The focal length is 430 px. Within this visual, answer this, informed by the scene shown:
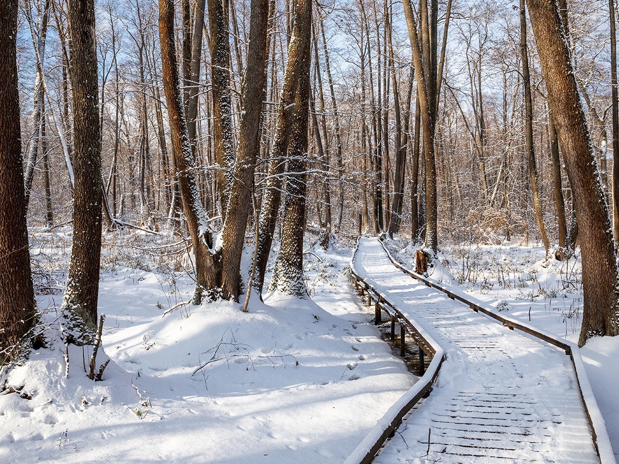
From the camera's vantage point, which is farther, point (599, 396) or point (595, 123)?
point (595, 123)

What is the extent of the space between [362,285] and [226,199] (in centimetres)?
590

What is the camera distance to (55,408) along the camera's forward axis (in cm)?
403

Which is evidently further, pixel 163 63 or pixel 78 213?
pixel 163 63

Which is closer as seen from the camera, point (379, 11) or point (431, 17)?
point (431, 17)

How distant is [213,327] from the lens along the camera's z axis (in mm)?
6464

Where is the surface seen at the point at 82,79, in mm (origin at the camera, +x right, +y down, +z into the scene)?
(-2506, -1688, 4777)

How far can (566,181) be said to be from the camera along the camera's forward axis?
28399mm

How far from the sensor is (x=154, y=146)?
4659cm

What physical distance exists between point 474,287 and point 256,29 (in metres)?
8.72

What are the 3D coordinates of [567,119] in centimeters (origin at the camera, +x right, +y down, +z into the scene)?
(342, -149, 550)

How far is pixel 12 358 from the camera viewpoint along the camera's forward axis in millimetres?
4244

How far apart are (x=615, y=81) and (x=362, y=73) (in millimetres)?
15737

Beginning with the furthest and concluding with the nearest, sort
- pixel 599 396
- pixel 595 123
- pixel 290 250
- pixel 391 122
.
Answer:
pixel 391 122 → pixel 595 123 → pixel 290 250 → pixel 599 396

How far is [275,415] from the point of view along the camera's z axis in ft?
15.7

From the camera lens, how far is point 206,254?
22.7 ft

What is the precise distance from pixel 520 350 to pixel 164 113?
26996 millimetres

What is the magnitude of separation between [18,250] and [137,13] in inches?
902

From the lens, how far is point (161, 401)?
463cm

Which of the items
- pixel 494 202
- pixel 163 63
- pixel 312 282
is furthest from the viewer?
pixel 494 202

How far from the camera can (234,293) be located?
698 centimetres

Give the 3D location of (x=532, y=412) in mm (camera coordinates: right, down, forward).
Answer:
(2195, 1771, 4159)

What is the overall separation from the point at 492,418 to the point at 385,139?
26.1 metres
